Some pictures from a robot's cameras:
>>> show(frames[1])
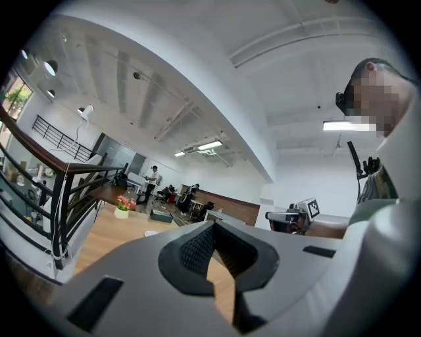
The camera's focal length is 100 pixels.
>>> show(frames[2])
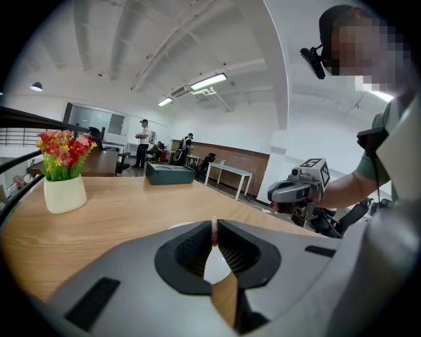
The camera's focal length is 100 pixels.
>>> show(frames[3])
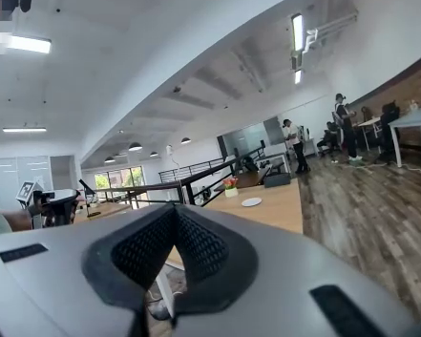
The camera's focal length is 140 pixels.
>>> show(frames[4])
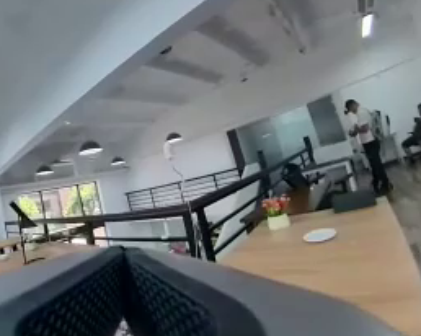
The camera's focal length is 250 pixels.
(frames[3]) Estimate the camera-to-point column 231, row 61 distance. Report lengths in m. 3.41 m
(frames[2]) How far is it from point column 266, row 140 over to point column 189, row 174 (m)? 2.91 m
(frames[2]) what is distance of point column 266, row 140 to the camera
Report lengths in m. 2.70 m
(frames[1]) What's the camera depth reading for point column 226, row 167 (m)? 4.55 m
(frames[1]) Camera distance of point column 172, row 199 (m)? 5.80 m
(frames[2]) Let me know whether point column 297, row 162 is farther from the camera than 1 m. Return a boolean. True
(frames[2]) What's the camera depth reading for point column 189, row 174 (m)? 0.56 m
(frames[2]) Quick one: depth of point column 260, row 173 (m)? 2.88 m
